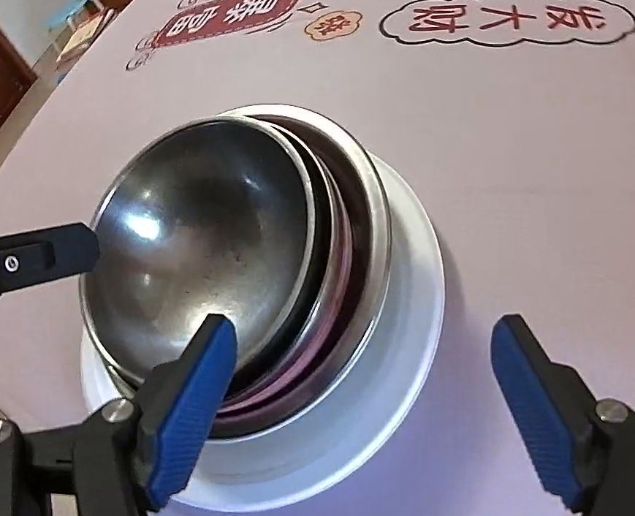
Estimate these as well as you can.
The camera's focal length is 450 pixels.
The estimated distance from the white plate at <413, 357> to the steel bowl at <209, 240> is 0.100 m.
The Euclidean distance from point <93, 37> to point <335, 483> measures 1.499 m.
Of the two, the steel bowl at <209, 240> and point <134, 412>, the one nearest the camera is point <134, 412>.
